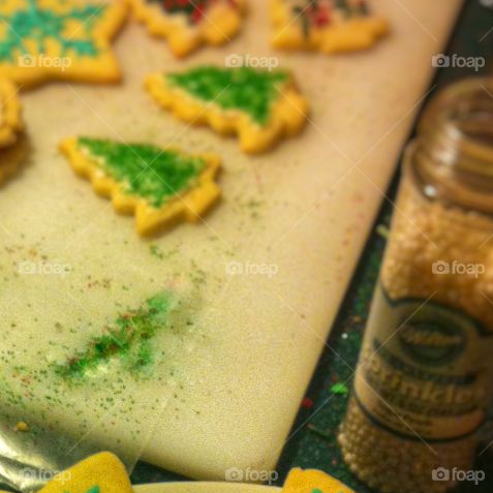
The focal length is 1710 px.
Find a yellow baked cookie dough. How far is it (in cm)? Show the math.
Location: (234, 101)
Edges: (146, 84), (307, 116)
Size in the image = √((307 − 146)² + (116 − 84)²) = 164 px
True size ≈ 5.2 cm
Distance = focal length × true size ÷ size in the image = 1710 × 5.2 ÷ 164 = 54.2 cm
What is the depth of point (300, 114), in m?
0.538
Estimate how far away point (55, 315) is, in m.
0.473
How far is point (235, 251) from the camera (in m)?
0.497
